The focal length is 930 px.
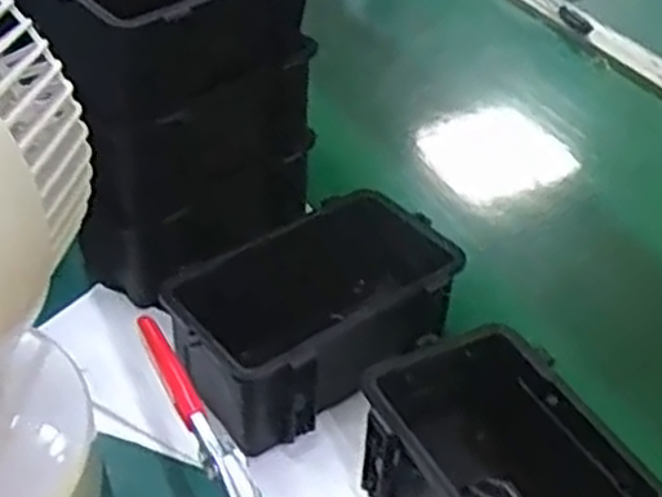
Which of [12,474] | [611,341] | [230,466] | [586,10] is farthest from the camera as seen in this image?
[586,10]

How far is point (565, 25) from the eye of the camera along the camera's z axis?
105.4 centimetres

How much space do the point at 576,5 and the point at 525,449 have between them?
65.7 cm

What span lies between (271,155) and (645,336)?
29.3 cm

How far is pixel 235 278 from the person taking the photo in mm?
598

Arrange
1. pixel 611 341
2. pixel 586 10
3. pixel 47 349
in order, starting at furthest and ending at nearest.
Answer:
pixel 586 10 > pixel 611 341 > pixel 47 349

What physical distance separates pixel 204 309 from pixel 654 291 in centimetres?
33.0

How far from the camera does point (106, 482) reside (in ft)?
1.791

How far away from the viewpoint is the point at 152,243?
660 mm

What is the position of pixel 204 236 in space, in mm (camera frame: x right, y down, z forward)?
(-92, -8, 672)

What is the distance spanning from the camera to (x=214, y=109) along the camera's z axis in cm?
58.5

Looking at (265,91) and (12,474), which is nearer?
(12,474)

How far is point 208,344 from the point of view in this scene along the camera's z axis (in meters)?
0.541

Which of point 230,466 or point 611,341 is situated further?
point 611,341

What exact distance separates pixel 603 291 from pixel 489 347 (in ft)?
0.565

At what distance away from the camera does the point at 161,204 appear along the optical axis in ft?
2.087

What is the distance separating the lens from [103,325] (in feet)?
2.075

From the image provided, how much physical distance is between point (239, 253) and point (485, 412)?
18.1 cm

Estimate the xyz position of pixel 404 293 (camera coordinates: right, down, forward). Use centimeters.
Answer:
(4.4, 2.7, 57.4)

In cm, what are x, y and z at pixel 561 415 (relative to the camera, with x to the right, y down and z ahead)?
(12.0, 8.7, 50.7)

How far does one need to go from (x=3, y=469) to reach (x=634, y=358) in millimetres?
434

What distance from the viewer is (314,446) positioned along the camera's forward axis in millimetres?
568

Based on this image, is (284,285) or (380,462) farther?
(284,285)
